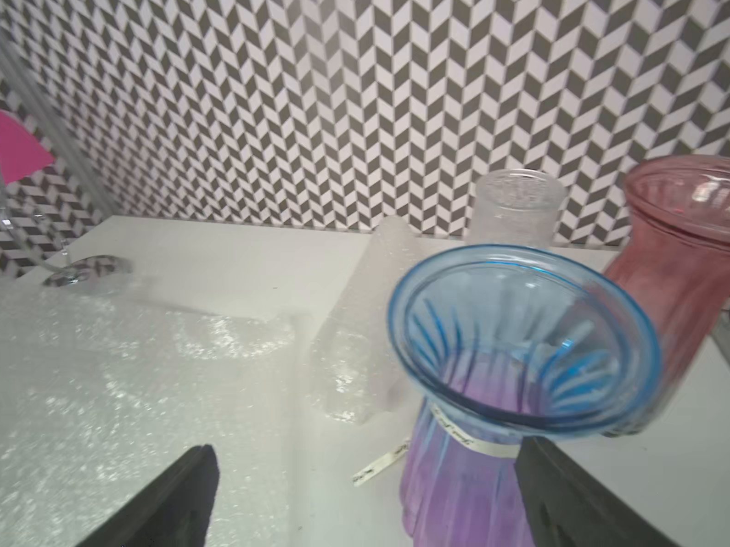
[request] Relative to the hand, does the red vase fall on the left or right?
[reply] Right.
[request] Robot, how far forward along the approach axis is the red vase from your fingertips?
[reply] 15.6 centimeters.
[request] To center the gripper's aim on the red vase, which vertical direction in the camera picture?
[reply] Up.
